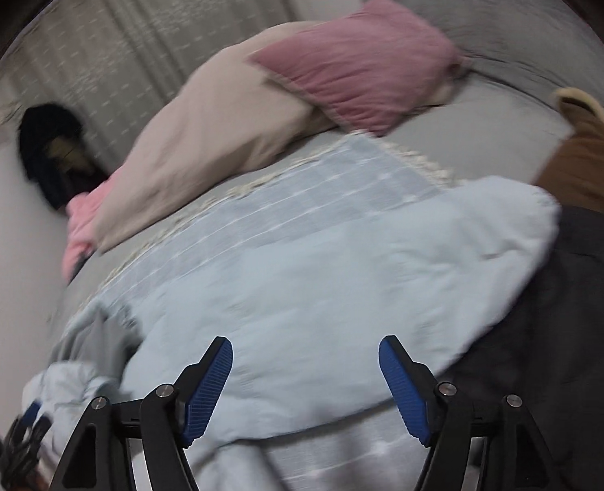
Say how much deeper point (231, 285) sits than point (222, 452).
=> 8.2 centimeters
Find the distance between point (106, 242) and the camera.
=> 65.1 centimeters
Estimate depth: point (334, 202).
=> 40.0 centimeters
